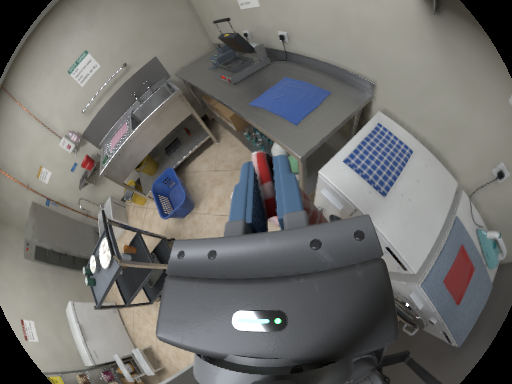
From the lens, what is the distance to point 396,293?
56.3 centimetres

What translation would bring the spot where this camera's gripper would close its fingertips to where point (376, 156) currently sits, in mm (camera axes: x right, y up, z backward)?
(511, 142, -460)

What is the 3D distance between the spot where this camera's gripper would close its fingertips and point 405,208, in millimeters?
685

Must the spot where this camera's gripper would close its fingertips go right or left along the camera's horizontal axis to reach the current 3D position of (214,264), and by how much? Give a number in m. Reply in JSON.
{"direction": "left", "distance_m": 0.028}

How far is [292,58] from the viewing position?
2.997ft

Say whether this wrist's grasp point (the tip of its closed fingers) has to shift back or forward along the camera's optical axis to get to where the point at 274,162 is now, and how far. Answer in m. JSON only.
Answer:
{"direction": "back", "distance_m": 0.020}

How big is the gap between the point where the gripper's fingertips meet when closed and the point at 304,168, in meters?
0.725

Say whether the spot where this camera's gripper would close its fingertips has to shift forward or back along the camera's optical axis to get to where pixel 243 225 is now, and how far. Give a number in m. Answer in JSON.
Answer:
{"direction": "back", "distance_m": 0.049}

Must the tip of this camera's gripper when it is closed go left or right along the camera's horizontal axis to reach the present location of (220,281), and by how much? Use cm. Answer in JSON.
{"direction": "left", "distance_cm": 2.4}

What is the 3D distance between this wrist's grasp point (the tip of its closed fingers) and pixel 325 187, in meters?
0.630

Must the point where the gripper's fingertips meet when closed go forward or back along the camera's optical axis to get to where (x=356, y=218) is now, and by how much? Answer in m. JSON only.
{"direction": "back", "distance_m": 0.071}

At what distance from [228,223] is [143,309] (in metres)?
2.487

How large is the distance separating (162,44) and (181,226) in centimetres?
211.5

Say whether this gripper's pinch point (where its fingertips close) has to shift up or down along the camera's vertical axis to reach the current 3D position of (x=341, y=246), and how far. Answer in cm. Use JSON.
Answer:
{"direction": "down", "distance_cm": 3.2}

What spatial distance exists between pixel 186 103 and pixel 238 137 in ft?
2.124

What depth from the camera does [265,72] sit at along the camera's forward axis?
3.128 ft

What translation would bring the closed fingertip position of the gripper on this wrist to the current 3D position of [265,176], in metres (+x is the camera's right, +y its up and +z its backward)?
(-0.004, -0.001, 0.020)

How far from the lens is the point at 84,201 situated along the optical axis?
163.5cm

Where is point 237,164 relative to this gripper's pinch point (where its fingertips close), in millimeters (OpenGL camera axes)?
(-214, 291, -1702)

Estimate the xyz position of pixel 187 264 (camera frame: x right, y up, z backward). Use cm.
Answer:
(-3.1, -3.3, -6.8)
